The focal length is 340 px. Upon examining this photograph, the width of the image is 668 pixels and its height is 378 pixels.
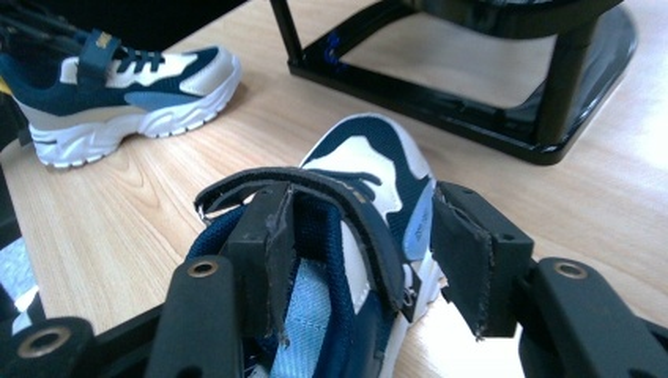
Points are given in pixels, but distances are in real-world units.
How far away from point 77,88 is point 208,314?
33.4cm

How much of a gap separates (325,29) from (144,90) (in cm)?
22.1

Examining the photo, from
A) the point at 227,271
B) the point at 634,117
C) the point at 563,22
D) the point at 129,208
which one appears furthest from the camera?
the point at 129,208

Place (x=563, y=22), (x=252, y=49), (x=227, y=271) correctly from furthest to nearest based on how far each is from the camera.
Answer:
1. (x=252, y=49)
2. (x=563, y=22)
3. (x=227, y=271)

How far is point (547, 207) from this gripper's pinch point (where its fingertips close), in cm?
14.2

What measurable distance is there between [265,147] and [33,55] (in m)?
0.221

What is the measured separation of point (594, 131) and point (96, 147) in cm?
42.3

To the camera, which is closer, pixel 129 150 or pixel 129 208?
pixel 129 208

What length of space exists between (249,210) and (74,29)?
0.353m

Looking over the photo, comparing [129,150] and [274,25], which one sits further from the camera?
[274,25]

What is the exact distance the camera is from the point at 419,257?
0.152m

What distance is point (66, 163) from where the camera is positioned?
1.111 feet

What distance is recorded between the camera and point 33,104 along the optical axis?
30.4 centimetres

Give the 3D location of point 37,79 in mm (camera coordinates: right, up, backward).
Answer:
(-262, 96, -300)

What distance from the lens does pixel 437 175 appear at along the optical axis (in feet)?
0.754

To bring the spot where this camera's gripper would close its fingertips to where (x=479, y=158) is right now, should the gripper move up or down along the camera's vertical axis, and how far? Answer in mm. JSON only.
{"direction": "up", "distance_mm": 27}

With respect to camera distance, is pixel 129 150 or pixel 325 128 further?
pixel 129 150

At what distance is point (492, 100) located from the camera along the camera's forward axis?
26.5cm

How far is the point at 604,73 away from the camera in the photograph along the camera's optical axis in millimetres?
238

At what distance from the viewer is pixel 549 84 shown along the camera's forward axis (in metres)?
0.183

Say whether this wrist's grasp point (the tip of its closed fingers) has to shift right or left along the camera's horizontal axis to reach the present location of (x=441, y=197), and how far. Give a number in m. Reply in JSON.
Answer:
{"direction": "right", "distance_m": 0.021}

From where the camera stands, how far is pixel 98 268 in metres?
0.248

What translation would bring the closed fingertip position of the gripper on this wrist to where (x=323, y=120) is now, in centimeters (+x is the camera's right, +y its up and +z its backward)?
(-1.7, 6.6, -18.6)

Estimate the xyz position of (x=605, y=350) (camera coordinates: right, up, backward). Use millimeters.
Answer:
(38, -23, -47)

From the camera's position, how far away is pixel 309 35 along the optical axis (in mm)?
417

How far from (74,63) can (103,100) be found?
0.113 ft

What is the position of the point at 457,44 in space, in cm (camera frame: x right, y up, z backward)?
(11.8, 13.7, -32.4)
